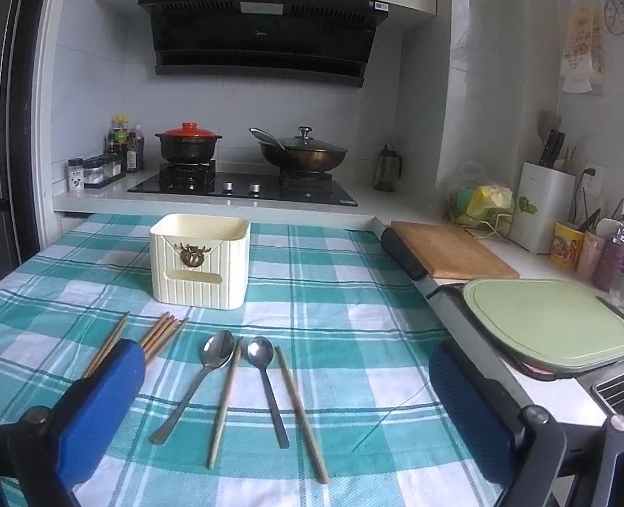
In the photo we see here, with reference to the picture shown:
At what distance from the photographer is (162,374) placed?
39.6 centimetres

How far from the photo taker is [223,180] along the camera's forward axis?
4.145 feet

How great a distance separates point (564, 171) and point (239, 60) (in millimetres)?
1250

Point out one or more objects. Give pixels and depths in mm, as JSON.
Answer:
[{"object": "wooden board", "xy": [452, 250], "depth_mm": 726}, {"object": "cream utensil holder", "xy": [199, 259], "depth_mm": 525}, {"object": "green board", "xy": [554, 321], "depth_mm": 474}]

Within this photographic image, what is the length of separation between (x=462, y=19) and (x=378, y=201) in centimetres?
73.8

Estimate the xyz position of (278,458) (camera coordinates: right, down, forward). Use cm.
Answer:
(-3.0, 21.2, 31.1)

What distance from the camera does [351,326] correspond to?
0.56 meters

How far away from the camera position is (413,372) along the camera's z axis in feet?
1.51

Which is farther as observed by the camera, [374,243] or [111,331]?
[374,243]

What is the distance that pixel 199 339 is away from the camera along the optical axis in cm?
48.2

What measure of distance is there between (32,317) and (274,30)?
1242 millimetres

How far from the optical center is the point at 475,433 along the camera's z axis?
7.9 centimetres

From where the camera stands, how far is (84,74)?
92.2 centimetres

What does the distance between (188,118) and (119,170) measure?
398 millimetres

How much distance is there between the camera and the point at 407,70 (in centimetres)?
129.4

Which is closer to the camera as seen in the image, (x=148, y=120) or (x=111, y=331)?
(x=111, y=331)

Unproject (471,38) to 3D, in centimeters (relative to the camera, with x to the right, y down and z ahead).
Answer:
(56.1, -71.6, 91.2)

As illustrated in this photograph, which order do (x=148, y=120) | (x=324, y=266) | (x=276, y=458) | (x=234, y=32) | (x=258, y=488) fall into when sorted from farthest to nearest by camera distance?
(x=148, y=120) → (x=234, y=32) → (x=324, y=266) → (x=276, y=458) → (x=258, y=488)
